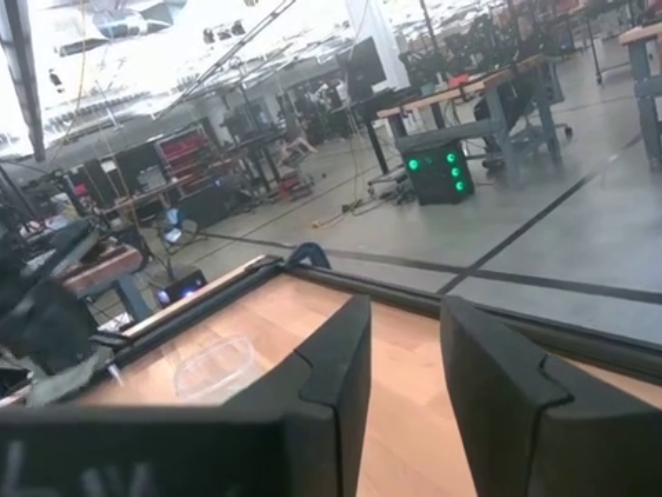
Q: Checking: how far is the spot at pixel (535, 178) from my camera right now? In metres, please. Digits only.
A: 3.28
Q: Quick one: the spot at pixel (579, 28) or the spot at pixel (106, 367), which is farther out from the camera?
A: spot at pixel (579, 28)
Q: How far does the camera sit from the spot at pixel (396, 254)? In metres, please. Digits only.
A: 2.98
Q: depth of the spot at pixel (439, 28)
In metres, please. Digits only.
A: 3.38
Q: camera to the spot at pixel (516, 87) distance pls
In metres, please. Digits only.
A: 3.29
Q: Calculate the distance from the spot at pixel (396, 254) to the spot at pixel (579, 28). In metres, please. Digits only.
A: 2.24
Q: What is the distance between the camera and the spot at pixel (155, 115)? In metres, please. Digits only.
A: 4.32
